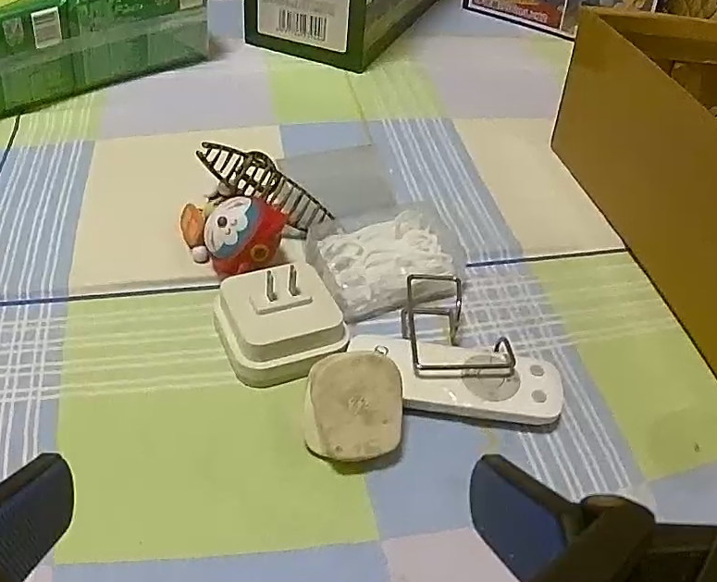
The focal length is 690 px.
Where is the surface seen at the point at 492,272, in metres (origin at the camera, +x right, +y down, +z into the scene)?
(0.085, -0.012, 0.434)

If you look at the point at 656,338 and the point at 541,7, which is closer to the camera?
the point at 656,338

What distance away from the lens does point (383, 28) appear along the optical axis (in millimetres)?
620

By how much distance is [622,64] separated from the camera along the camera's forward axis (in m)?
0.430

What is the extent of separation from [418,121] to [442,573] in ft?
1.236

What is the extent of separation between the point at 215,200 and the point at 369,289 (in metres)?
0.112

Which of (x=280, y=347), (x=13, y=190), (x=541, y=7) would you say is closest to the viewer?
(x=280, y=347)

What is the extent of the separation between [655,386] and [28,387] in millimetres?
350

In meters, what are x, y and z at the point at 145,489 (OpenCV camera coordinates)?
(-0.096, 0.092, 0.298)

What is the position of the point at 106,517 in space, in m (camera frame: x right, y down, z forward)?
(-0.111, 0.103, 0.284)

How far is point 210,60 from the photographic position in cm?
59.8

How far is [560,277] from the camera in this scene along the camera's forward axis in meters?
0.436

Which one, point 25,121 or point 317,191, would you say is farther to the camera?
point 25,121

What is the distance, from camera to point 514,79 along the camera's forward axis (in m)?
0.632

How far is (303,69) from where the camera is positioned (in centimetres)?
59.9

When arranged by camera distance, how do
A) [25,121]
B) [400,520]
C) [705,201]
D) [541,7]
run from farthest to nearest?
[541,7] > [25,121] > [705,201] > [400,520]

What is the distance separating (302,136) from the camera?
1.712 ft

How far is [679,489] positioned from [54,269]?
38.0cm

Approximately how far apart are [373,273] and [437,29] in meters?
0.416

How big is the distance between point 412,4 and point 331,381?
0.502 meters

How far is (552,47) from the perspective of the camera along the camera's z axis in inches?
27.56

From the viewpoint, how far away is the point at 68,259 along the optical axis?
39.9 cm

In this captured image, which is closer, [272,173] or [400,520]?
[400,520]
